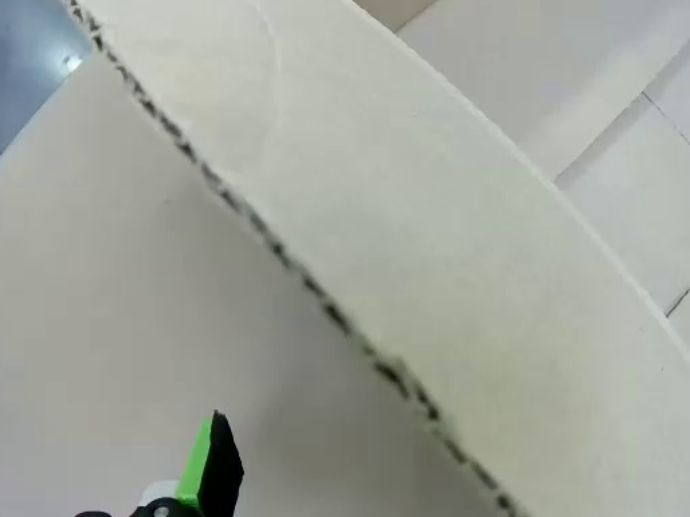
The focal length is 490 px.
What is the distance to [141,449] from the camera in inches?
10.13

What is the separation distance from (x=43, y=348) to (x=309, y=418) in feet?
0.61

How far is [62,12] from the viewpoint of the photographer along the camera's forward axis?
1.46 meters

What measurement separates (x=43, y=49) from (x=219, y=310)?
5.852 feet

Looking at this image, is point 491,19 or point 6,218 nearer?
point 491,19

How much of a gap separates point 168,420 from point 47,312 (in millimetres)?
114

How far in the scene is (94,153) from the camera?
11.22 inches

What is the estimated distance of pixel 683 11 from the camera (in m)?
0.23

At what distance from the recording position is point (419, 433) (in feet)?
0.77

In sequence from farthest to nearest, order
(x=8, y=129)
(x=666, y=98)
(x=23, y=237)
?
(x=8, y=129), (x=23, y=237), (x=666, y=98)

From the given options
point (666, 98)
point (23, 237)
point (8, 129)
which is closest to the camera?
point (666, 98)

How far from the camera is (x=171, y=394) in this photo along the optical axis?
0.847ft

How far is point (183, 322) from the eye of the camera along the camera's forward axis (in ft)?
0.86

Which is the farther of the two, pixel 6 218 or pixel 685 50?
pixel 6 218

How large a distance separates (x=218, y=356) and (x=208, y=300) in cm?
3.2

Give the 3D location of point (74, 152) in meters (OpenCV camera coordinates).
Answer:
(-0.182, -0.072, 0.288)

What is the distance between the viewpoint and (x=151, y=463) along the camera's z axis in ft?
0.84

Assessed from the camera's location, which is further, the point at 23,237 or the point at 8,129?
the point at 8,129

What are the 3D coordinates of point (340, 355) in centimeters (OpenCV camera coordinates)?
(-0.2, 4.9, 24.5)

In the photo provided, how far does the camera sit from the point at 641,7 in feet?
0.79

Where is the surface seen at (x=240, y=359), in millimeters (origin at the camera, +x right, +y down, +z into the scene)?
(-56, 54, 254)

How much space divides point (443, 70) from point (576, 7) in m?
0.10

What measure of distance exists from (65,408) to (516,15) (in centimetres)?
37.2
